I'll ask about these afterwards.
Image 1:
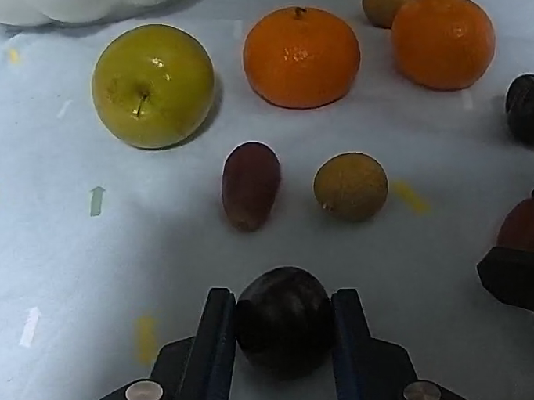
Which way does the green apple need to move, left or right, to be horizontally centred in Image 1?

right

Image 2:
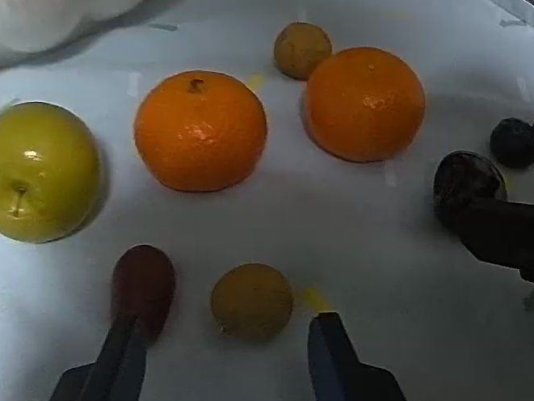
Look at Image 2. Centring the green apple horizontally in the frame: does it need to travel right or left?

right

